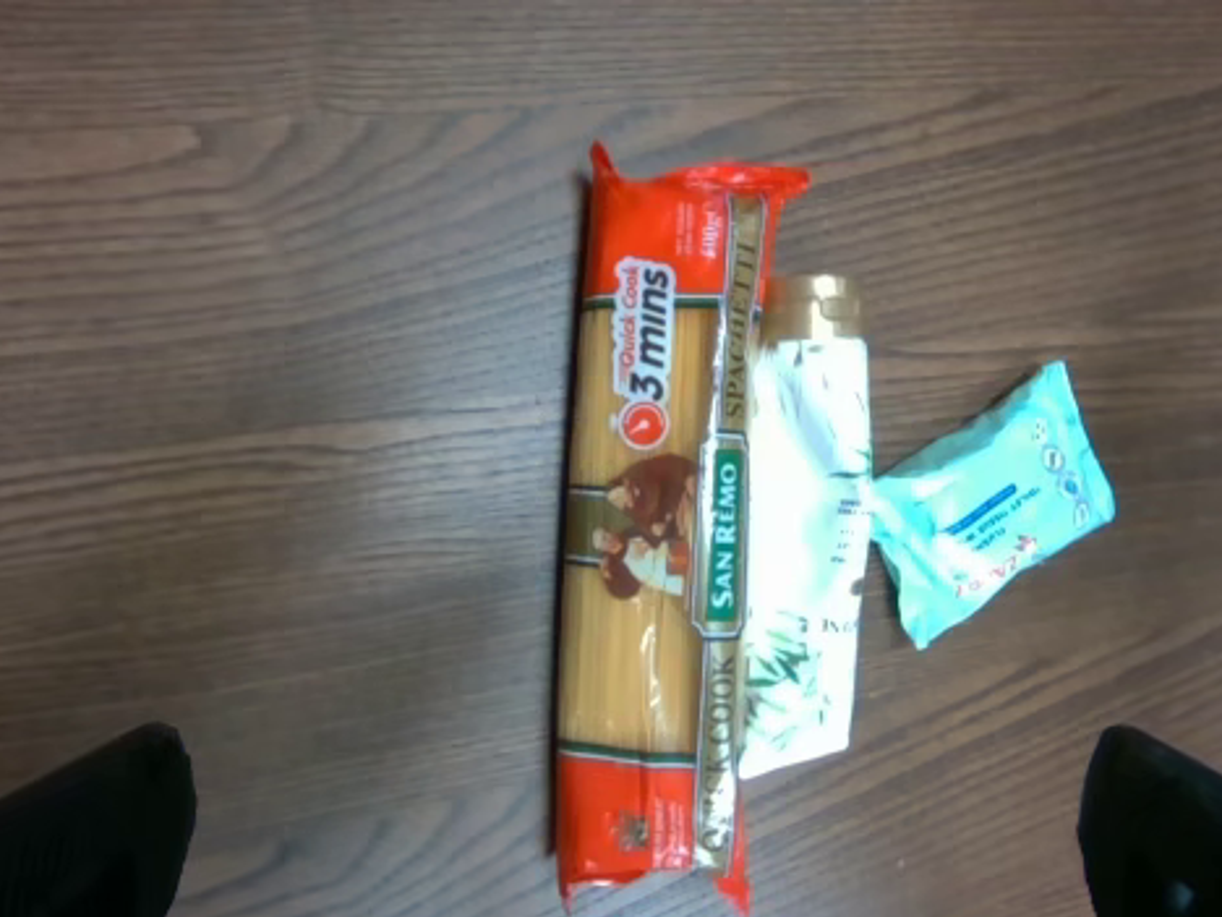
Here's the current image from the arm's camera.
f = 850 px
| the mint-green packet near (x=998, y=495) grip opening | 7 centimetres. |
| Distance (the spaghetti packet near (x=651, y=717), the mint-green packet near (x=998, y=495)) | 19 centimetres. |
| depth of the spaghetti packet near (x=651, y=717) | 34 centimetres. |
